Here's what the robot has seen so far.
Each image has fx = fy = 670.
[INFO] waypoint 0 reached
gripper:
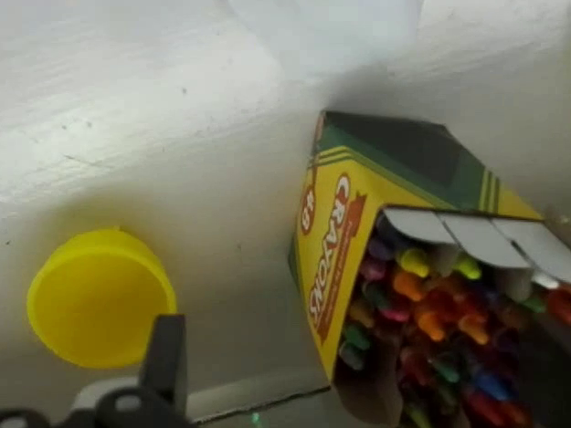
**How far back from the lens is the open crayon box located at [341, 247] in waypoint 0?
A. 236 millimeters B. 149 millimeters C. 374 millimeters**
A

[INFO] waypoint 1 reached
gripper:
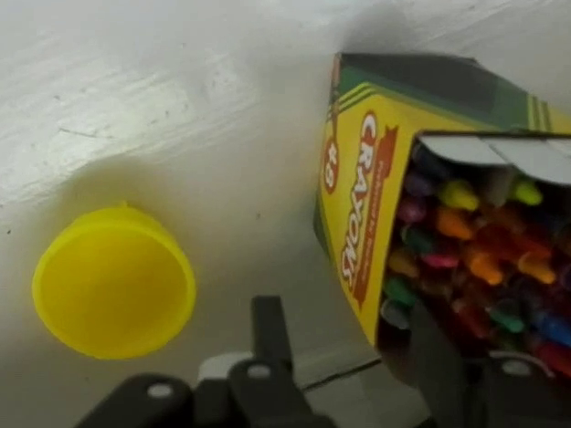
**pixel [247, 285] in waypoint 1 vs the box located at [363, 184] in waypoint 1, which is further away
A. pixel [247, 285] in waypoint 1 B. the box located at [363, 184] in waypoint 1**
A

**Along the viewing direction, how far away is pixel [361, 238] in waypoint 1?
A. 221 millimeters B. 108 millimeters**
A

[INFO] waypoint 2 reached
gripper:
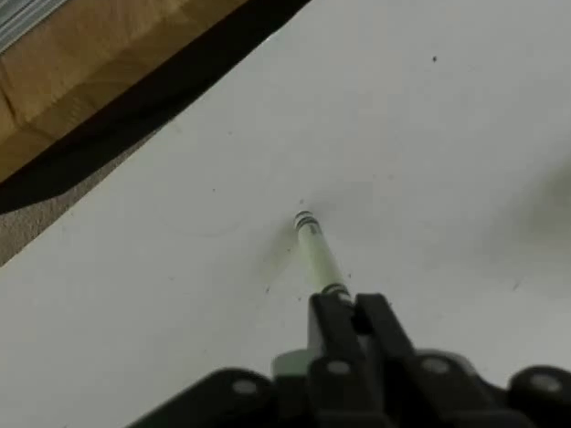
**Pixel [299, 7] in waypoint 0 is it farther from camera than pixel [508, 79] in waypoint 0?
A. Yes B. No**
B

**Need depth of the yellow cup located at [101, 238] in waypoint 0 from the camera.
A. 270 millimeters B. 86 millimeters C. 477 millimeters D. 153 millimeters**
A

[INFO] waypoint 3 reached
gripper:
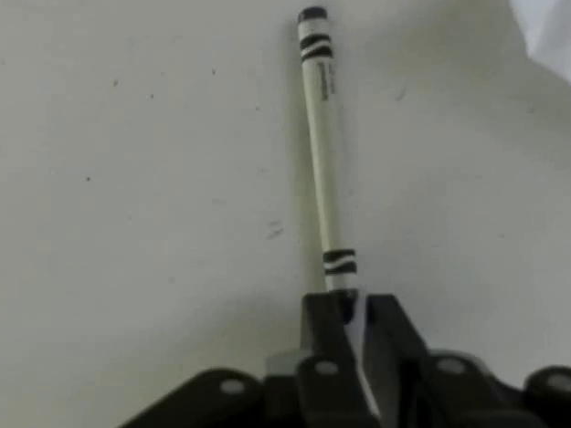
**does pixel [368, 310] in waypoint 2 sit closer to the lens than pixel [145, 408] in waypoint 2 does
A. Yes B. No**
A

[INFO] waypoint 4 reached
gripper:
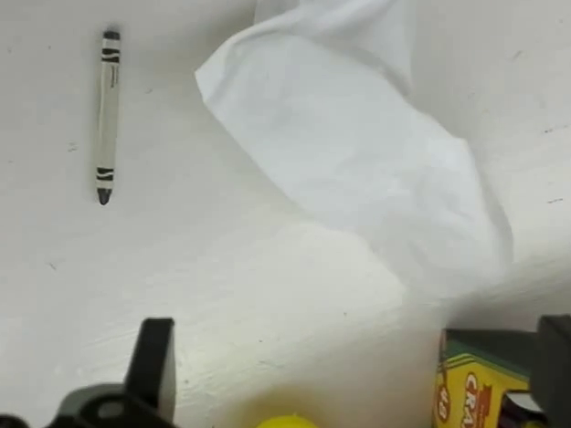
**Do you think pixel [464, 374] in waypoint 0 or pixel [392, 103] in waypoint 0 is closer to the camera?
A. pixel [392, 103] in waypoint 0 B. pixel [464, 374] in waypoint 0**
B

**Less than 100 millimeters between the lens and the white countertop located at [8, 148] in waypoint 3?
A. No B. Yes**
A

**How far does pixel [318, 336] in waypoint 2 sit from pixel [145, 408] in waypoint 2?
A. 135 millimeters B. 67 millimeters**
A

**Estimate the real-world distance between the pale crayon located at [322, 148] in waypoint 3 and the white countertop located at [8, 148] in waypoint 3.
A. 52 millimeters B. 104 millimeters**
B

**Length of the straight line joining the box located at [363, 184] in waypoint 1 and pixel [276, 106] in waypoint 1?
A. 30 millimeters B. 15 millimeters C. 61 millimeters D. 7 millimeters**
C

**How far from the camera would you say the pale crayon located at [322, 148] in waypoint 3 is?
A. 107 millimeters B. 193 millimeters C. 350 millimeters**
B

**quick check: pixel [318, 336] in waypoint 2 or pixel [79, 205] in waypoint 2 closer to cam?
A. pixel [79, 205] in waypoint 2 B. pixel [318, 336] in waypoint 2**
B

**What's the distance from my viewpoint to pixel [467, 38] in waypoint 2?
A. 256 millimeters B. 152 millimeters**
A

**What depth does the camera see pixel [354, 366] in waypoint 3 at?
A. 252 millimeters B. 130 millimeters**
B

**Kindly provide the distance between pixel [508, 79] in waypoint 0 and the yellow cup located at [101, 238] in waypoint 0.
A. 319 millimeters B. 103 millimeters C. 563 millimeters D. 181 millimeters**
D

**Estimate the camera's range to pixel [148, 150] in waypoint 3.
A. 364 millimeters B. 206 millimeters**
B

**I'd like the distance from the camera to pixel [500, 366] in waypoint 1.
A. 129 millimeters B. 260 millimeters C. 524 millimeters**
A

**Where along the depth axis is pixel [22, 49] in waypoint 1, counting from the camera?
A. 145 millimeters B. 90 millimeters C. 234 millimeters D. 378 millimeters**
C

